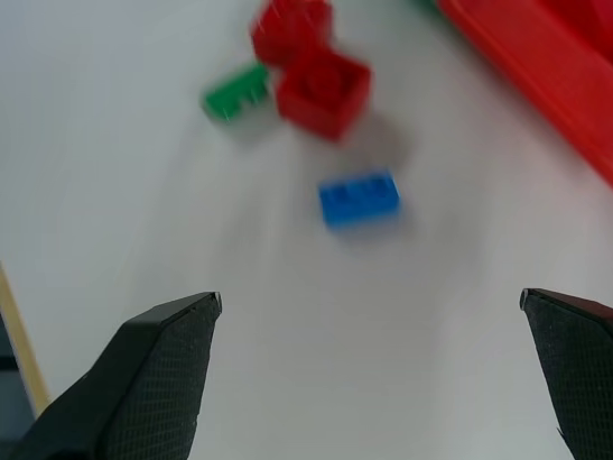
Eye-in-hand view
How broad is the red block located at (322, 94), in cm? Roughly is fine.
Somewhere near 4 centimetres.
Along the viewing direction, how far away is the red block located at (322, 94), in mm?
Looks like 193 millimetres.
